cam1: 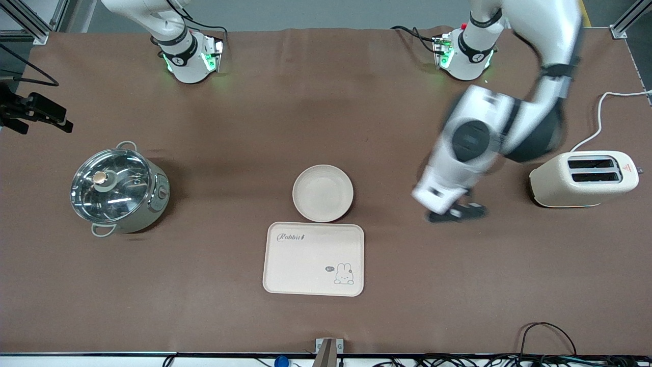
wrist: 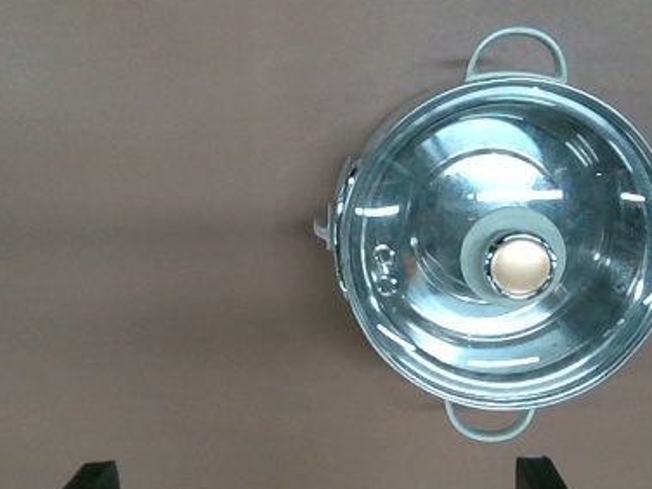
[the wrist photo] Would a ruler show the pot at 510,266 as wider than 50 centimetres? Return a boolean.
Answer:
false
